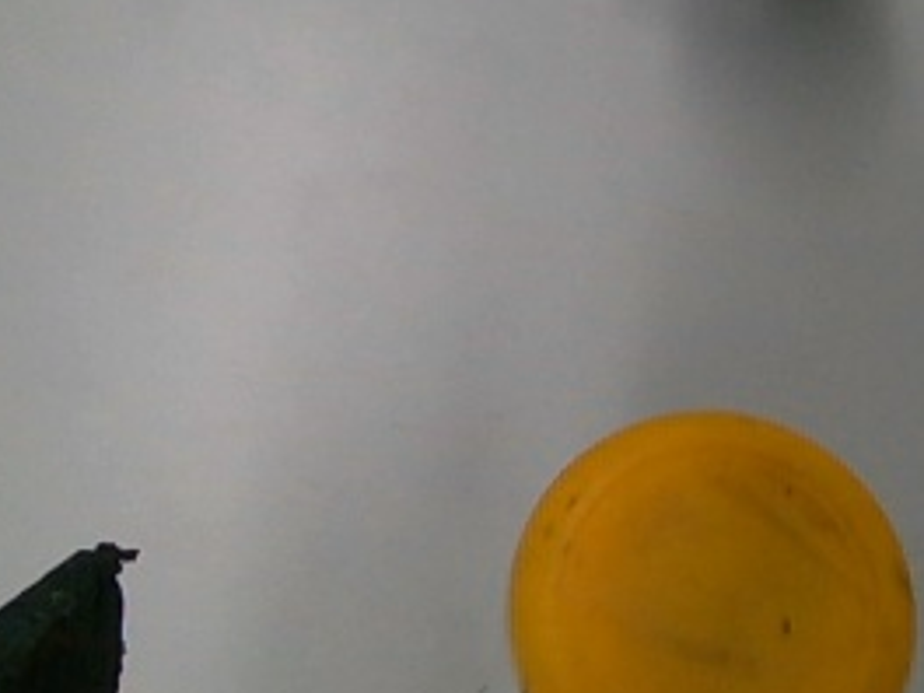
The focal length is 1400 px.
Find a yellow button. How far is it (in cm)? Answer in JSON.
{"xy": [712, 575], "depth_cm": 12.6}
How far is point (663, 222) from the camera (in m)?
0.219
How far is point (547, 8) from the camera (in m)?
0.231
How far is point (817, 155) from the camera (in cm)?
22.3
